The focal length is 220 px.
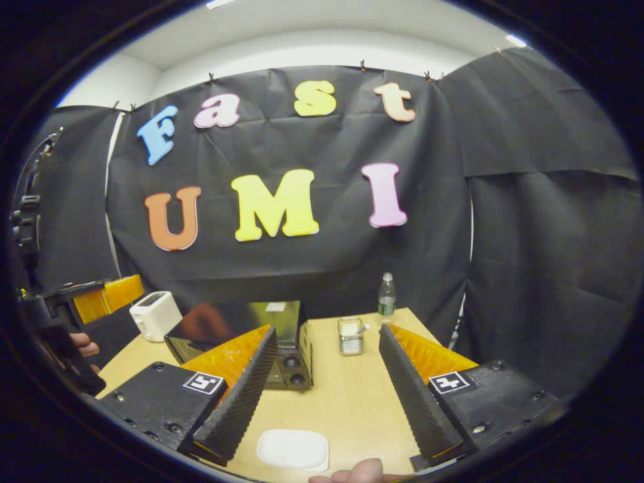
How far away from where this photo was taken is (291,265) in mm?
923

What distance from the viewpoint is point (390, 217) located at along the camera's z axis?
3.034 feet

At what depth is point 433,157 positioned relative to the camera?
905 mm

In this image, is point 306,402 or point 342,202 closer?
point 306,402

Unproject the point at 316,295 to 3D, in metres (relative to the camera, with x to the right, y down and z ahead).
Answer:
(-0.023, 0.274, 0.939)

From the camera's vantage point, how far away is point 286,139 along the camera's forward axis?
868 millimetres

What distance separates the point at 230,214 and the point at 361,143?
0.695m

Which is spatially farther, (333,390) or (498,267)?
(498,267)

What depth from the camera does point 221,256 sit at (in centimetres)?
88.3

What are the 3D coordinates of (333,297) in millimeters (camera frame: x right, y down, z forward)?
(49, 287, 944)

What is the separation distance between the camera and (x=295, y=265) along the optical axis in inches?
36.39

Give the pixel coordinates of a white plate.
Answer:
(292, 449)

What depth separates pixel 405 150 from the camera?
0.895 metres

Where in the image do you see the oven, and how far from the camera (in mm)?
(286, 322), 495 mm

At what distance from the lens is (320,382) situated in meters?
0.461

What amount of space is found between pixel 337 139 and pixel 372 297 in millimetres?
849

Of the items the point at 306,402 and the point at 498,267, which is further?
the point at 498,267

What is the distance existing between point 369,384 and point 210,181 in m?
1.039

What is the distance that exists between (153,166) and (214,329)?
2.884 feet
